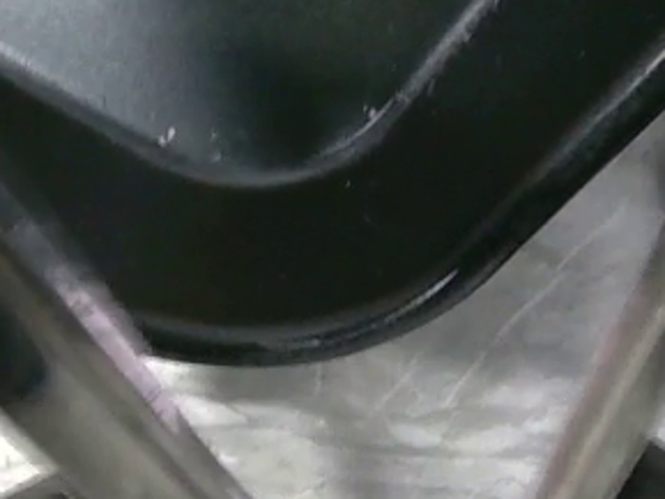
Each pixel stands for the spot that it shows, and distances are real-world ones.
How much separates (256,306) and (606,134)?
0.167ft

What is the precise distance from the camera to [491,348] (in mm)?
151

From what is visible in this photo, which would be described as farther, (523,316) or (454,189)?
(523,316)

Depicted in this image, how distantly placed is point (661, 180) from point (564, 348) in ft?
0.115

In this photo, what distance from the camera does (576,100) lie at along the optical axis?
100 mm

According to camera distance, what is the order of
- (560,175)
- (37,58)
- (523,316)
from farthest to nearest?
1. (523,316)
2. (37,58)
3. (560,175)

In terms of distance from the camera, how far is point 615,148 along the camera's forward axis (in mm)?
99

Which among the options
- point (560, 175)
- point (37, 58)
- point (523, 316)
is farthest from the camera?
point (523, 316)

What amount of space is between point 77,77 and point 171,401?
0.205 feet

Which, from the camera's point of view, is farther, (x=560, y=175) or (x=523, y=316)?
(x=523, y=316)

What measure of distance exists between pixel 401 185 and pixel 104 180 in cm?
4.1

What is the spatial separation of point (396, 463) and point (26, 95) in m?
0.092

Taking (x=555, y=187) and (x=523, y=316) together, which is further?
(x=523, y=316)

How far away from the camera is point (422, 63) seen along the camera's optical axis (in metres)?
0.120

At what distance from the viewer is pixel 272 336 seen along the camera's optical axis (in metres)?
0.120

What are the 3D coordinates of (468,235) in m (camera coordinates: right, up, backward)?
(0.017, 0.002, -0.110)

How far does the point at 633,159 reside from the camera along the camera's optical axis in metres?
0.128

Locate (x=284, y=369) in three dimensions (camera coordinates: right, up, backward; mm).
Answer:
(-8, -21, -156)

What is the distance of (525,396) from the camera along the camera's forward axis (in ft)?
0.519

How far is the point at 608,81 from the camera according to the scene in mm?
97

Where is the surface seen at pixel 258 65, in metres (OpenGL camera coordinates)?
(-0.009, 0.024, -0.122)

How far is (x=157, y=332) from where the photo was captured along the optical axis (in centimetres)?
12.1
